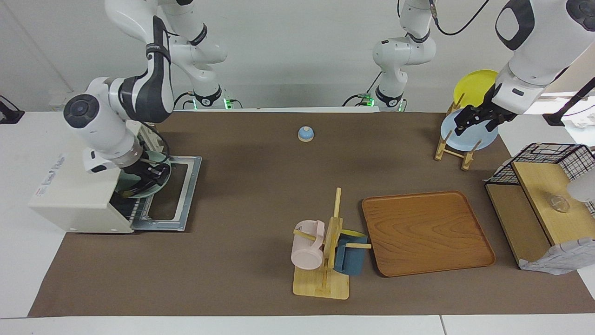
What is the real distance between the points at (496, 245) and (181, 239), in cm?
99.4
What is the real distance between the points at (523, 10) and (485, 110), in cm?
21.0
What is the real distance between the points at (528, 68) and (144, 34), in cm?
81.5
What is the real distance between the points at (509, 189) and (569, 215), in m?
0.220
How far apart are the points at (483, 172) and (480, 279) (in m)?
0.422
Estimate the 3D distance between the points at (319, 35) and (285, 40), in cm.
19.7
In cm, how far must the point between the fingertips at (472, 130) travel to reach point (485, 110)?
10.8
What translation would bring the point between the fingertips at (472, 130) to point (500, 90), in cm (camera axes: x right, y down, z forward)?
-5.9, -5.7, -19.1
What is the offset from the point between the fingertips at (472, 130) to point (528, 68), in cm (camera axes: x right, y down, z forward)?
-2.6, -9.4, -21.9
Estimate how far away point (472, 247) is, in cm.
90.3
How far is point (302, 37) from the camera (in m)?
1.624
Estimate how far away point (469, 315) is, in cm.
79.1
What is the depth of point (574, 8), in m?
0.472
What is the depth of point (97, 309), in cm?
78.3
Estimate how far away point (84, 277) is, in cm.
83.1
